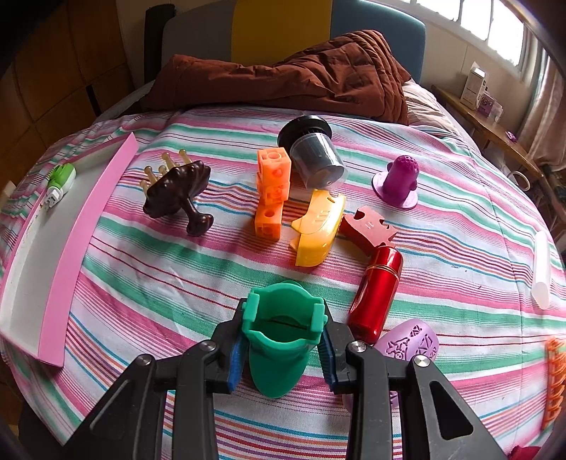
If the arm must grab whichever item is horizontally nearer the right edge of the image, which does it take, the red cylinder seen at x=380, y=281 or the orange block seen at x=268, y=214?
the red cylinder
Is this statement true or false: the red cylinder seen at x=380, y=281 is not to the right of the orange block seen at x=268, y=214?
false
